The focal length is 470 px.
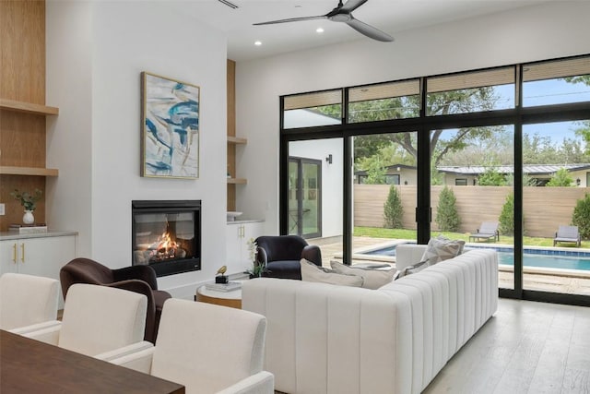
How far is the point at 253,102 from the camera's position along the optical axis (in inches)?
305

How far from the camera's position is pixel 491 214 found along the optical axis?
5840 millimetres

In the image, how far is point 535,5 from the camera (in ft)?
18.0

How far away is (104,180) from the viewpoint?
16.0ft

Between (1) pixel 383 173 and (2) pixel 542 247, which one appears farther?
(1) pixel 383 173

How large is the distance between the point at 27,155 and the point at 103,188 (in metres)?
0.90

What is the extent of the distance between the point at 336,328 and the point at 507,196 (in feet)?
13.1

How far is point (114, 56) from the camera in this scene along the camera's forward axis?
4.97 m

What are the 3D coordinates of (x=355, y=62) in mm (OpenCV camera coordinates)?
(868, -1936, 6766)

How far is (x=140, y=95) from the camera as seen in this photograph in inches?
206

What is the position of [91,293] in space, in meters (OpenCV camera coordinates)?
(-0.87, 0.42, 2.02)

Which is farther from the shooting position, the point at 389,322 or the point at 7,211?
the point at 7,211

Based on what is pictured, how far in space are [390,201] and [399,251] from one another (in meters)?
1.37

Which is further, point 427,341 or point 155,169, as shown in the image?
point 155,169

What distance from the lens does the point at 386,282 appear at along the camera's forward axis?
296 cm

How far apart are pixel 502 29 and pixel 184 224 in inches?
179

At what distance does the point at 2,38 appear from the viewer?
4.72m

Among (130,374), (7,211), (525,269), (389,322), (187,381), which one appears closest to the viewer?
(130,374)

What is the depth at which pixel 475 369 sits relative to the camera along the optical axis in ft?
10.8

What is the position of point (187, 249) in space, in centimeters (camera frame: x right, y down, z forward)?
(-136, 67, 598)

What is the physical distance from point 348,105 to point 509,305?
11.4 ft

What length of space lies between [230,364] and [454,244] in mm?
3205

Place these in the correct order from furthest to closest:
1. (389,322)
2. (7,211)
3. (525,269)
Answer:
(525,269)
(7,211)
(389,322)
